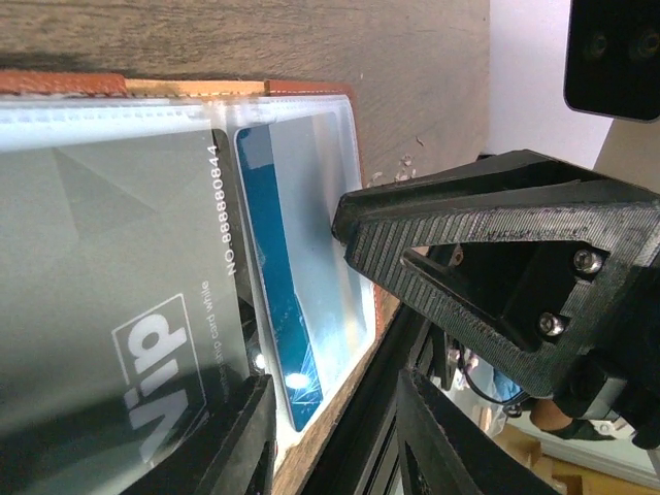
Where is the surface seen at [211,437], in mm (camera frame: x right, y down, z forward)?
(-20, 30, 64)

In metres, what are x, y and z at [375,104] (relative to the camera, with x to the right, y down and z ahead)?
(0.019, -0.066, 0.181)

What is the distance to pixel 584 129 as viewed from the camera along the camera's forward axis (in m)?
0.55

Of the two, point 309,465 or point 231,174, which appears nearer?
point 231,174

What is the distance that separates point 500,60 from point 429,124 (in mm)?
363

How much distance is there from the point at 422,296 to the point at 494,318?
28 millimetres

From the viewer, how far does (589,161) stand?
56.5 cm

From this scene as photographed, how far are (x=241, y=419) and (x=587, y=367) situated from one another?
102 millimetres

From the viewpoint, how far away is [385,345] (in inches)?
8.81

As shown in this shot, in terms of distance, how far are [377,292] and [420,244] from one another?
0.09 m

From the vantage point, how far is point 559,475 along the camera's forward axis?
313.2 cm

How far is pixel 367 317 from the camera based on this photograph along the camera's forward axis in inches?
6.20

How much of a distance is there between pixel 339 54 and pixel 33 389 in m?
0.14

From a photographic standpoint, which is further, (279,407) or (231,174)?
(279,407)

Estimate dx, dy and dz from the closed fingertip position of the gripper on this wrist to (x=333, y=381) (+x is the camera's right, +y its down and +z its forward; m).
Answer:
(-0.001, 0.008, 0.039)

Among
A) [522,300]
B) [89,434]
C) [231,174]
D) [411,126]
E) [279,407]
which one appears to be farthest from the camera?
[411,126]

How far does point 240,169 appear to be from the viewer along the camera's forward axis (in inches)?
3.45

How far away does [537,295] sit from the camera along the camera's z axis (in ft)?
0.40

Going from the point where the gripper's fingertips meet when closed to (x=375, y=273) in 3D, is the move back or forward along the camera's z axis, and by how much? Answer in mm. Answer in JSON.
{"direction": "forward", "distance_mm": 19}

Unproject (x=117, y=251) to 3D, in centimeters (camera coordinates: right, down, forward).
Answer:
(-3.3, 0.0, 6.2)

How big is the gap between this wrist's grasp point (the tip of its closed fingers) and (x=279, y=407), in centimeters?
2.0

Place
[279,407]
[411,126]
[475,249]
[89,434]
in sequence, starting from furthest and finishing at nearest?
[411,126], [475,249], [279,407], [89,434]

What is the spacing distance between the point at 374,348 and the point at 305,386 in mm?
86

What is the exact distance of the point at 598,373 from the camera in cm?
11.4

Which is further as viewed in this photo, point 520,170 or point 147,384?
point 520,170

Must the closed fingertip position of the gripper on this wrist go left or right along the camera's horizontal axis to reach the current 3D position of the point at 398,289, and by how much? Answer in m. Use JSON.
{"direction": "right", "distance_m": 0.018}

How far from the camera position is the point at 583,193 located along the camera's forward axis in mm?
110
